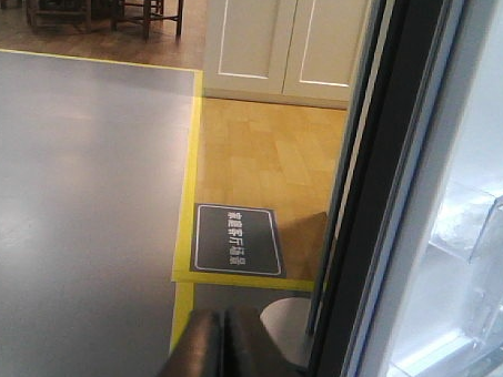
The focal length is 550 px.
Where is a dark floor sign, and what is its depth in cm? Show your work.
Pixel: (237, 240)
Edge pixels: (194, 236), (278, 243)
Size in pixels = √((278 - 194)² + (243 - 236)²) = 84 px
True size ≈ 29.7 cm
Distance = focal length × true size / size in pixels = 550 × 29.7 / 84 = 194.5 cm
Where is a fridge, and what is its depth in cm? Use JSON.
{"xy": [449, 315], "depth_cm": 86.2}
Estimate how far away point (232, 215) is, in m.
2.077
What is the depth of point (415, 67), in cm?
57.0
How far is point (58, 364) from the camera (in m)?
1.339
